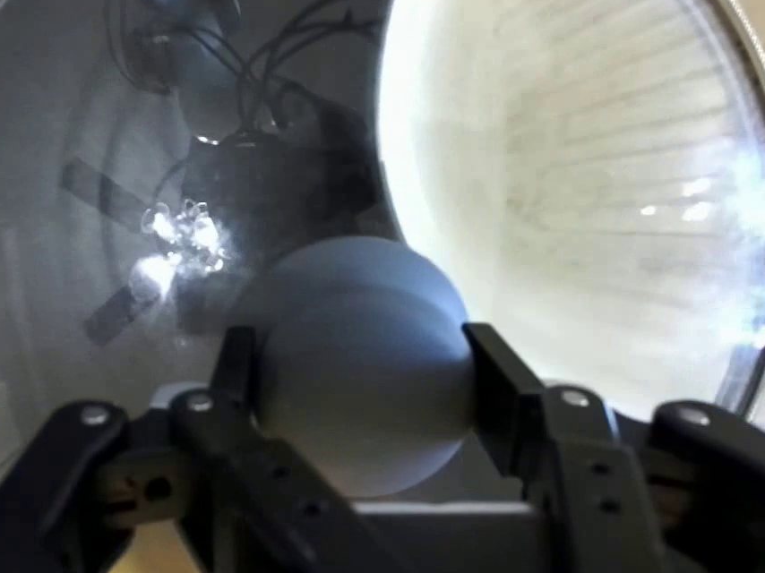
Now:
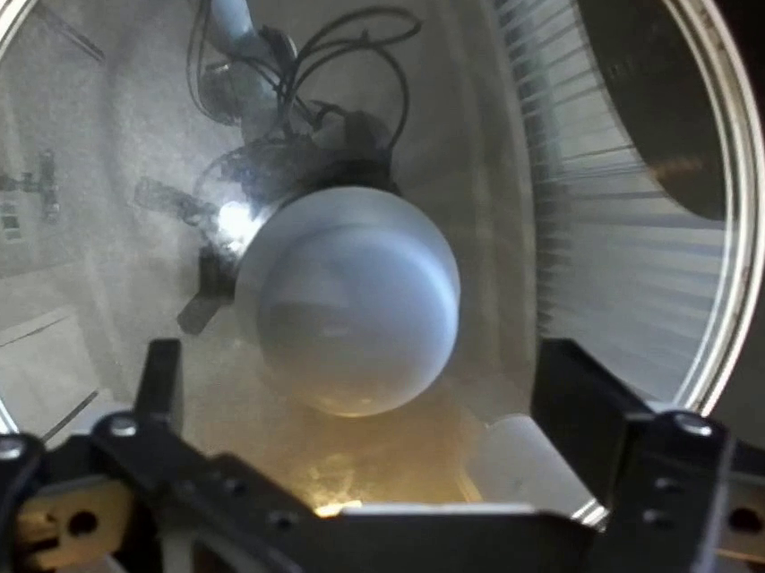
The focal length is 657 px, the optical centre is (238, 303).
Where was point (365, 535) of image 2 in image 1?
on the gripper
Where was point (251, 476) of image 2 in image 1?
on the gripper
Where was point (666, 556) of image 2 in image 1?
on the gripper
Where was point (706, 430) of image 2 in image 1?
on the gripper
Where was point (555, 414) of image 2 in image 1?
on the gripper
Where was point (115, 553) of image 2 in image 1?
on the gripper
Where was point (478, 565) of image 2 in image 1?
on the gripper
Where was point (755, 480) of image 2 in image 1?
on the gripper
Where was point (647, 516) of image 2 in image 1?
on the gripper
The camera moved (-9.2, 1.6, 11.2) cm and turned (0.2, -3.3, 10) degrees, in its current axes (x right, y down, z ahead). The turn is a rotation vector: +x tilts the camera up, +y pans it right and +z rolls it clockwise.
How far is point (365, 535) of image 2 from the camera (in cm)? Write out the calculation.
Same point in image 1: it moves with the camera, so can't triangulate
Estimated depth: about 8.7 cm
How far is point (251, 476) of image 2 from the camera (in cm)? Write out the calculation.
Same point in image 1: it moves with the camera, so can't triangulate
Estimated depth: about 9.5 cm
